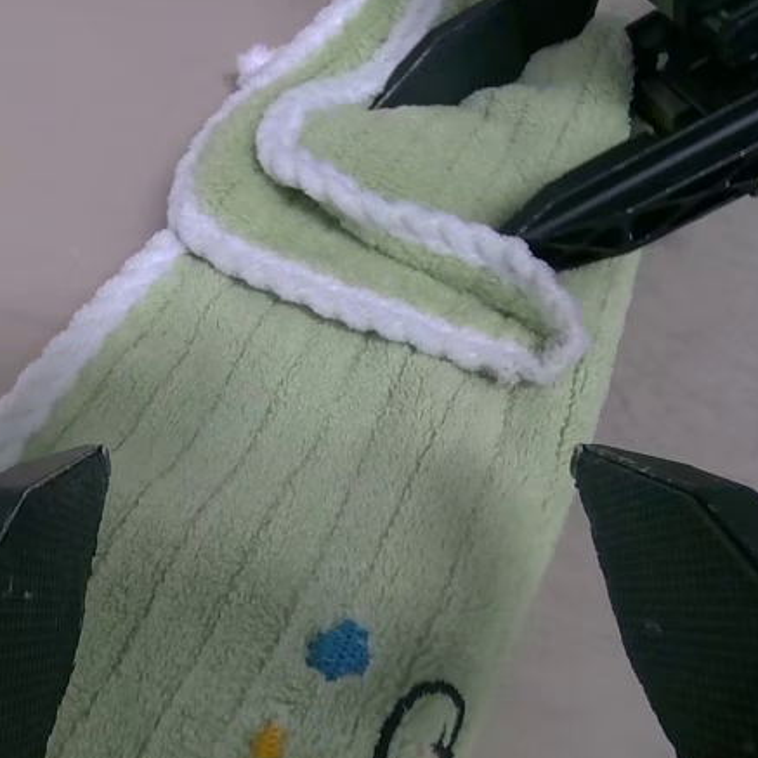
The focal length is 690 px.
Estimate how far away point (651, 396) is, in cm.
16.9
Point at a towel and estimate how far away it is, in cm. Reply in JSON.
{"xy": [337, 384], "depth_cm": 14.8}
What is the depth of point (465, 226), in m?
0.154
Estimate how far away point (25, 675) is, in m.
0.070
